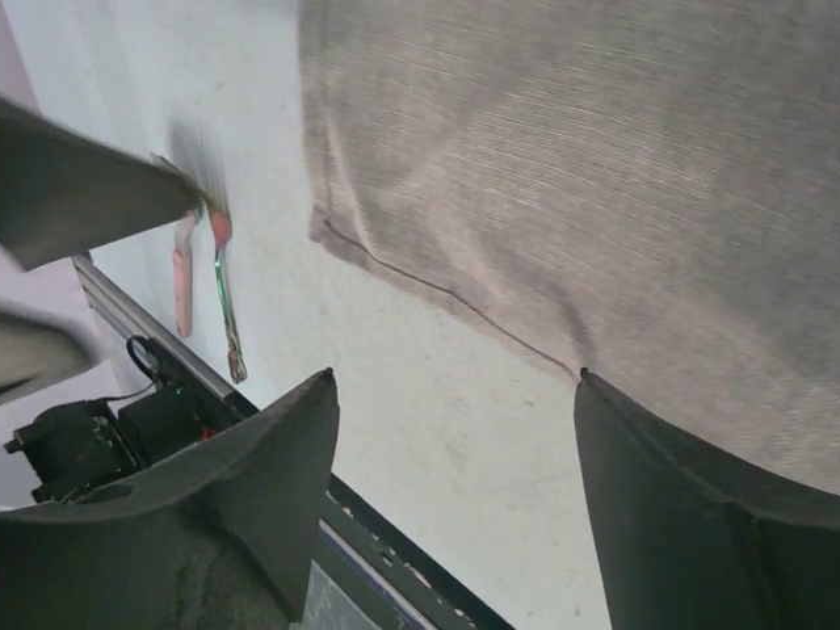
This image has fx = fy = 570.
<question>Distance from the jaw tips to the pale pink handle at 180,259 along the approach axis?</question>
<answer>22.2 centimetres.</answer>
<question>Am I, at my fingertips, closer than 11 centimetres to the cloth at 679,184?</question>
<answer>Yep.</answer>
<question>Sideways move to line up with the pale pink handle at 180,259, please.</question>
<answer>21.2 centimetres to the left.</answer>
